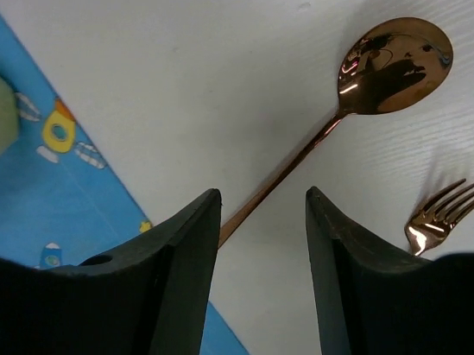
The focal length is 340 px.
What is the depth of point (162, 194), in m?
0.22
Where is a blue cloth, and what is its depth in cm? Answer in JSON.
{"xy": [66, 210], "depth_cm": 23.5}
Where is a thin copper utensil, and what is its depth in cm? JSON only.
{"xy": [437, 216], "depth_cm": 19.2}
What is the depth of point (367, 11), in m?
0.16
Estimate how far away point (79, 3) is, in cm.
17.4
